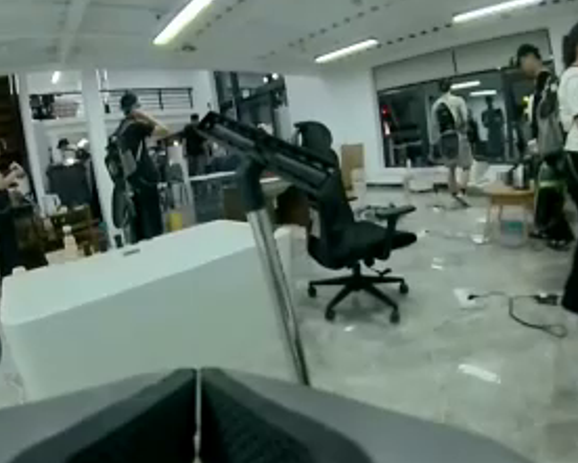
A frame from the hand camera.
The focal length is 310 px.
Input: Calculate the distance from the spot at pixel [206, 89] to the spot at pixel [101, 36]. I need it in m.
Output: 2.24
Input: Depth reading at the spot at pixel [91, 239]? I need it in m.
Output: 3.60
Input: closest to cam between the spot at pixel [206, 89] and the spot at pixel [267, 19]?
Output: spot at pixel [267, 19]
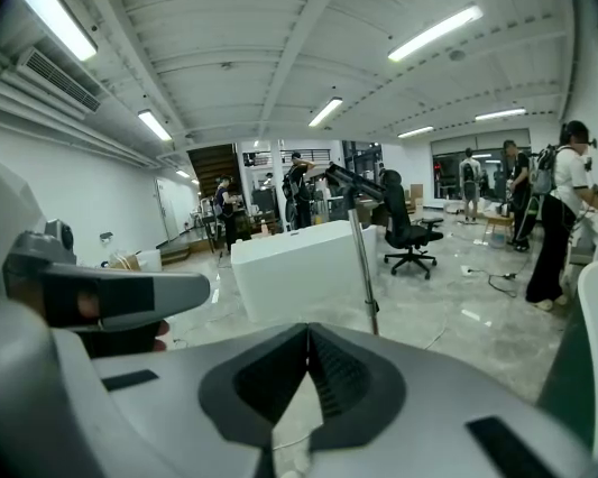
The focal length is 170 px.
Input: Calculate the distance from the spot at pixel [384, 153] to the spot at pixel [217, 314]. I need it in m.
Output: 6.37
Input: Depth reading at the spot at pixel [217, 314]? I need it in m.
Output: 1.50
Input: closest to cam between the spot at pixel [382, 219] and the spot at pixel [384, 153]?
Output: spot at pixel [382, 219]
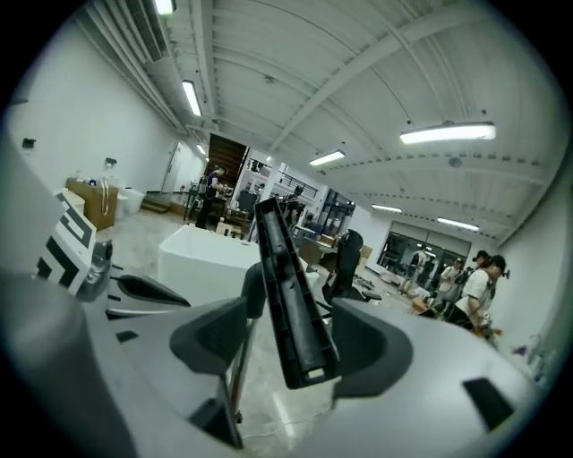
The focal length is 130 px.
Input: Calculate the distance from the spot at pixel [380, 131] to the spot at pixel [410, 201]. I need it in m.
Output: 2.91
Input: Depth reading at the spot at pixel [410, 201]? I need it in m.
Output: 3.28
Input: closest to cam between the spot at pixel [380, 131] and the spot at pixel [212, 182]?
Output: spot at pixel [380, 131]
